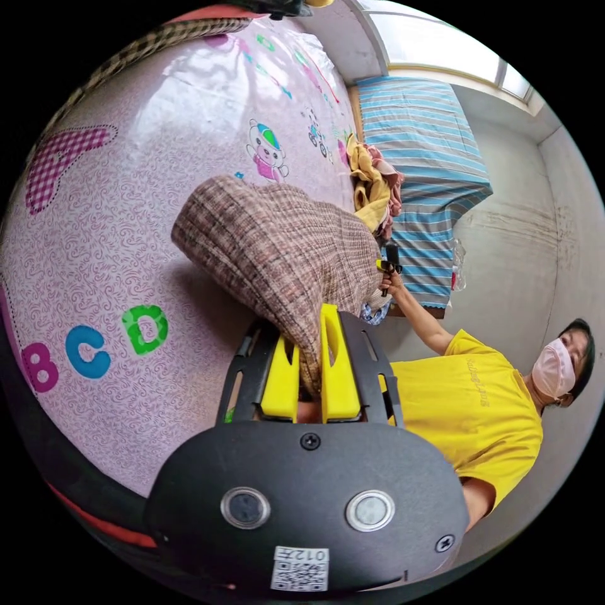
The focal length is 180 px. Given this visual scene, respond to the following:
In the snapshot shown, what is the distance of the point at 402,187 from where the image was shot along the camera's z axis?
0.949 metres

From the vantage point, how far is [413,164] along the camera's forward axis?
813 millimetres

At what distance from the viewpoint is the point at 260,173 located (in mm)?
234

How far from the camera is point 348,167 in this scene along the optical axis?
25.91 inches

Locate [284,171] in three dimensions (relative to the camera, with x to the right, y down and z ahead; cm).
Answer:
(-4.4, -26.8, 28.6)

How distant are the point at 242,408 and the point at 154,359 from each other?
14.3 cm

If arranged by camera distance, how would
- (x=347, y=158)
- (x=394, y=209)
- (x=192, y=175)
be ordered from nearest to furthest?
(x=192, y=175) → (x=347, y=158) → (x=394, y=209)

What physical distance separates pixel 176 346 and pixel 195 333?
0.026 metres

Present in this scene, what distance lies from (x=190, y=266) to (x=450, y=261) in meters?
1.470

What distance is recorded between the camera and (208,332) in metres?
0.188

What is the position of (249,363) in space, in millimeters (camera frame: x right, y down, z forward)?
(-27, 26, 79)

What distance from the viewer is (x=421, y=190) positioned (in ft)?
2.934

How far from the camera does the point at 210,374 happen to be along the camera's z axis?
0.623 ft

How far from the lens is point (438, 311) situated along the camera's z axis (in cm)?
115.0

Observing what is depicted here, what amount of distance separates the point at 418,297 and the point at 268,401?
1.416 m

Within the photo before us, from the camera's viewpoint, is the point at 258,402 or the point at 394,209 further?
the point at 394,209

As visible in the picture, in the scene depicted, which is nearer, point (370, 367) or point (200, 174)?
point (370, 367)

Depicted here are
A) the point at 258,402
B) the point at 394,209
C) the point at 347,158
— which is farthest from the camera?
the point at 394,209

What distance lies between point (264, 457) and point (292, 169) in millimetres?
429

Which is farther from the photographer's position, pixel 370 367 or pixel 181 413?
pixel 181 413

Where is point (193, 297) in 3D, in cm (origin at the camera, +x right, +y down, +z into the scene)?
(-12.4, -1.1, 16.9)

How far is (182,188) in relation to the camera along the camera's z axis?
0.136 metres

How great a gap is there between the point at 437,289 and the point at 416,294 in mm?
171
